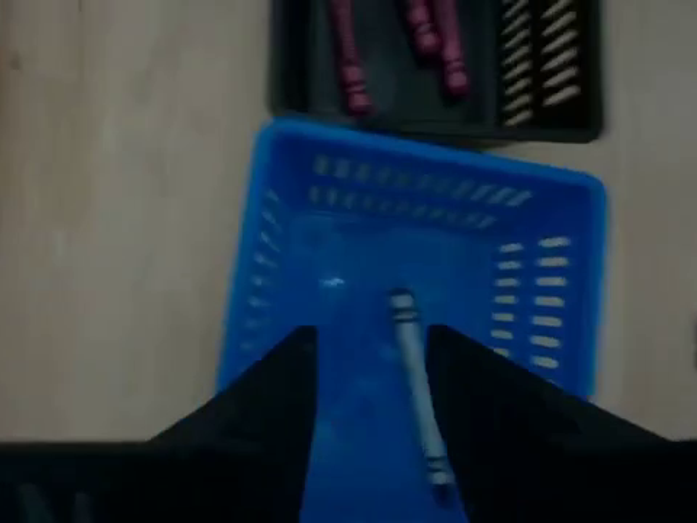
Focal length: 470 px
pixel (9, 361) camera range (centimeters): 17.5
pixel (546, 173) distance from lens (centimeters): 15.1
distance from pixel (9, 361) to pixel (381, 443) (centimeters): 15.0
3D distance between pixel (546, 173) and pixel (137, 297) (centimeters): 15.7
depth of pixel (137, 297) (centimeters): 18.4
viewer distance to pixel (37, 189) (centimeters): 18.1
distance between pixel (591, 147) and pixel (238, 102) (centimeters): 16.2
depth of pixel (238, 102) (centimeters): 19.7
